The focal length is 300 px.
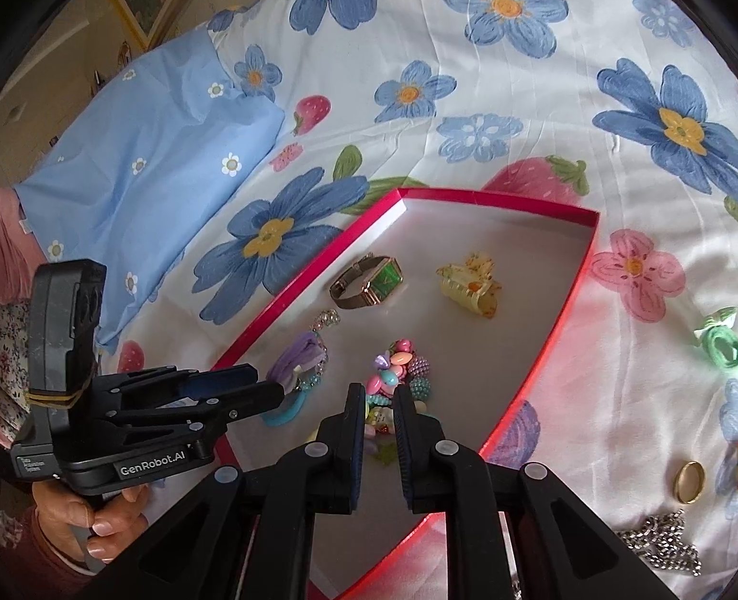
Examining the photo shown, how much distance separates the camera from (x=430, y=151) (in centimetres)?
34.6

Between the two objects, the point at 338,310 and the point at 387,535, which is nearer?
the point at 387,535

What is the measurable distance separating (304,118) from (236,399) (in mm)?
606

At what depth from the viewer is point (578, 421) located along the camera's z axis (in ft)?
0.368

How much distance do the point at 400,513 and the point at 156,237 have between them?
0.604m

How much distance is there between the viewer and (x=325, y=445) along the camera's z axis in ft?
0.255

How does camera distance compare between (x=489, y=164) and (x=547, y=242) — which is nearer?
(x=547, y=242)

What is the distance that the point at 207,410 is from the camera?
4.84 inches

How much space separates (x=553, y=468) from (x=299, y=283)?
0.800 ft

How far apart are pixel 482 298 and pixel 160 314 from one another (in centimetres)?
46.5

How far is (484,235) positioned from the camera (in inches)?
8.89

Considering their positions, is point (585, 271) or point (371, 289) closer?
point (585, 271)

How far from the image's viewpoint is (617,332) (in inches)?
5.10

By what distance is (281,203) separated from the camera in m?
0.426

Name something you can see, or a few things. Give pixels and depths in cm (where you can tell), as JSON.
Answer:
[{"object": "gold ring", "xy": [690, 481]}, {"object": "green hair tie", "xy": [721, 344]}, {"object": "silver chain", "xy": [664, 543]}, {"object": "light blue pillow", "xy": [151, 169], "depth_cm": 51.6}]

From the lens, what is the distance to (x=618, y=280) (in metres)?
0.148

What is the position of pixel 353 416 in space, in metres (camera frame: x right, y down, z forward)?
(-0.005, 0.039, 0.095)

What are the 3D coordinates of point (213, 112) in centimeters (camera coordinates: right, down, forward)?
(-39.3, -48.0, 56.1)
